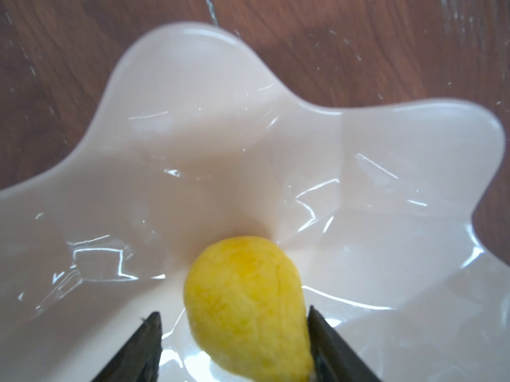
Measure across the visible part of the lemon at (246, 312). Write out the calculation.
Actual size ≈ 4.7 cm
Edge pixels: (188, 321), (305, 304)
Size in pixels = √((305 - 188)² + (321 - 304)²) = 118 px
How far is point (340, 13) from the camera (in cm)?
13.5
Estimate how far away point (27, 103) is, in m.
0.111
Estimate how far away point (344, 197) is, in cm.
11.5
